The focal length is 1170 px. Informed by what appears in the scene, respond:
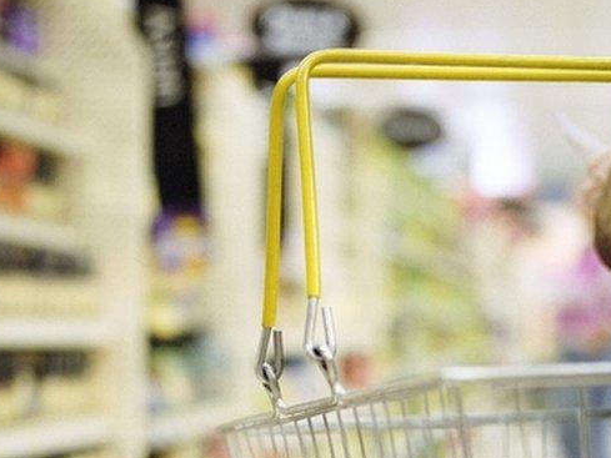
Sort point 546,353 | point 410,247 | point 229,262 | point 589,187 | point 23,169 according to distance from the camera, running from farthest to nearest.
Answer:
point 546,353, point 410,247, point 229,262, point 23,169, point 589,187

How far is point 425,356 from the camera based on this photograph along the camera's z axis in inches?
329

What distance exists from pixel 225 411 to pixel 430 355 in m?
4.45

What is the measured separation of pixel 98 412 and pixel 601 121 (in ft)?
22.9

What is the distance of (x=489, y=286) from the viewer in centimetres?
1258

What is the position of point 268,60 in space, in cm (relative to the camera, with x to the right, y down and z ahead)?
(-16, -74, 523)

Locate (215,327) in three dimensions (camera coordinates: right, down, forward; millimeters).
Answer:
(-334, 369, 4415)

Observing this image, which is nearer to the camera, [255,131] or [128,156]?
[128,156]

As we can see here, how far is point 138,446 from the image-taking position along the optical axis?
3732mm

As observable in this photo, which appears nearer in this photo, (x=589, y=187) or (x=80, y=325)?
(x=589, y=187)

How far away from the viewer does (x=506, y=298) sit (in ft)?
47.4

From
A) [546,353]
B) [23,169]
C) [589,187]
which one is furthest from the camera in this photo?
[546,353]

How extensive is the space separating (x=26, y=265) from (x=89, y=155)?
48cm

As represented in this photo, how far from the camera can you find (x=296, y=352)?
544cm

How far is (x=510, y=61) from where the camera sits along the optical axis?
793mm

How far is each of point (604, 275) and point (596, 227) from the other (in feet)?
32.0

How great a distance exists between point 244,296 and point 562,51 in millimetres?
3896

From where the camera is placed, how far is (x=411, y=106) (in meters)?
7.96

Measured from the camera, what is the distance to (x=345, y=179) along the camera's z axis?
639 cm

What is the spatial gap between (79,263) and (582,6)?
370 cm

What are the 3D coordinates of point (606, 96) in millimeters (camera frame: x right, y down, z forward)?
(2275, -1003, 8763)

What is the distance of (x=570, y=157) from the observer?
12.2 metres

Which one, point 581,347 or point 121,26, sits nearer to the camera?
point 121,26
